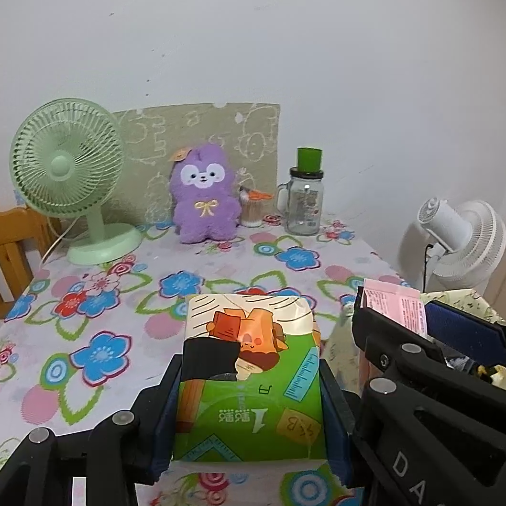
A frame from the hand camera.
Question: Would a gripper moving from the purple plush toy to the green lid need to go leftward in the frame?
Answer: No.

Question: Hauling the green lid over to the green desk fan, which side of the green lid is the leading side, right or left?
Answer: Left.

